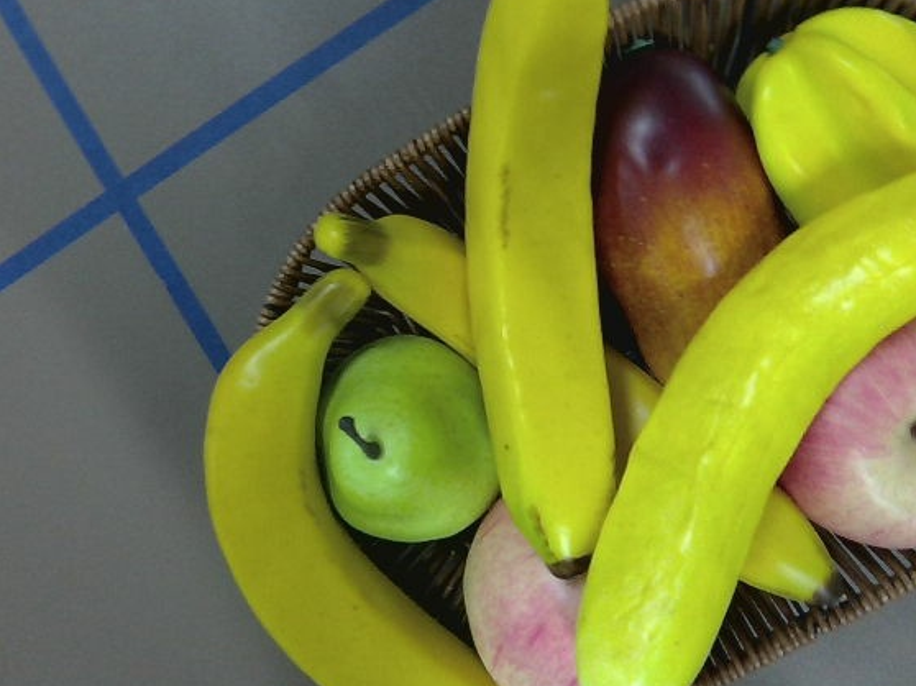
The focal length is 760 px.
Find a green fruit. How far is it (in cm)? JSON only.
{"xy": [406, 452], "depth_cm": 22.8}
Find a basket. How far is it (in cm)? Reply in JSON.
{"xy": [719, 13], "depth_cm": 23.8}
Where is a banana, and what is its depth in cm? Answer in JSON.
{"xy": [337, 616], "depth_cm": 24.1}
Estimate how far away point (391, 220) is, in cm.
23.7
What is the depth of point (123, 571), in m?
0.33
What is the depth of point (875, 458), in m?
0.21
